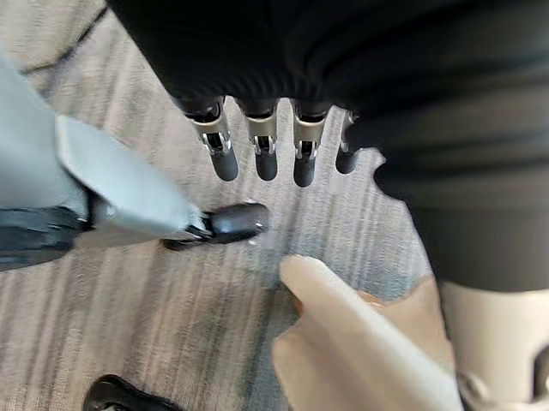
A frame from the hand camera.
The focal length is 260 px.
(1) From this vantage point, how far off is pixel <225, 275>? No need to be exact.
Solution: Around 498 millimeters
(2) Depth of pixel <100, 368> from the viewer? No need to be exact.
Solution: Around 465 millimeters
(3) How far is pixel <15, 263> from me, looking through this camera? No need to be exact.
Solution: Around 129 millimeters
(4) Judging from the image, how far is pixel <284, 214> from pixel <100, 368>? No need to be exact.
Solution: Around 432 millimeters
